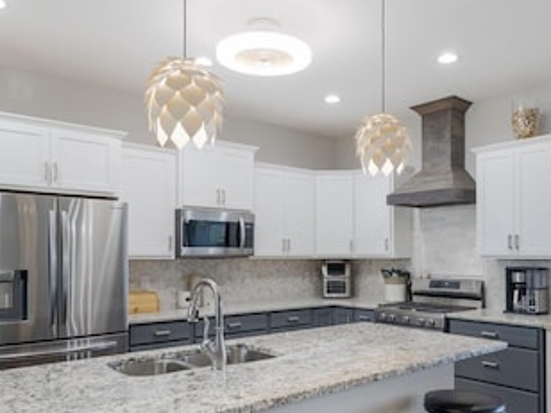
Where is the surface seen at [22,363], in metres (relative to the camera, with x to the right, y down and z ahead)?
(-1.58, 1.00, 3.26)

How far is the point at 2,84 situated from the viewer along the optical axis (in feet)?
13.6

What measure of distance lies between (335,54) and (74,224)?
217 cm

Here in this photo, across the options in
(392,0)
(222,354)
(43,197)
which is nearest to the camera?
(222,354)

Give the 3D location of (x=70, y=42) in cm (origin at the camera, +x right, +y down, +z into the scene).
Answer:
(-136, -109, 367)

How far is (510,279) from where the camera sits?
4.13m

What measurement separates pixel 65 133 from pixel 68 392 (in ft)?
8.17

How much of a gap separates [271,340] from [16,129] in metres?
2.33

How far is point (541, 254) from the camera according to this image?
378cm

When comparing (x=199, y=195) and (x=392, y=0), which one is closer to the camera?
(x=392, y=0)

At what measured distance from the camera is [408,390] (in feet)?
8.41

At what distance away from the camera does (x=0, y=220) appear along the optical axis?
3312 mm

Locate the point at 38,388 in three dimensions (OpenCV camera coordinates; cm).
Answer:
(-86, 67, 188)

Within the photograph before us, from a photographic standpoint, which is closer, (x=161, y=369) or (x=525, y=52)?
(x=161, y=369)

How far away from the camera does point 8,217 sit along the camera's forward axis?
10.9 ft

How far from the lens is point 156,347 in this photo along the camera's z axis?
157 inches

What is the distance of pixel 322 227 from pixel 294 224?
34 centimetres

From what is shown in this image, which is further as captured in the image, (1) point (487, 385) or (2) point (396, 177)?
(2) point (396, 177)

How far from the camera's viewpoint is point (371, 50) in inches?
144

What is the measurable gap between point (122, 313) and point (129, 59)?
6.11 ft

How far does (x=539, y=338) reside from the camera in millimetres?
3461

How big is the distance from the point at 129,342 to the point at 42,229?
106cm

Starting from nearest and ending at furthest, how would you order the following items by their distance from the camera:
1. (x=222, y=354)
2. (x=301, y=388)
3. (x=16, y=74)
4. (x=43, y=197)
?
1. (x=301, y=388)
2. (x=222, y=354)
3. (x=43, y=197)
4. (x=16, y=74)
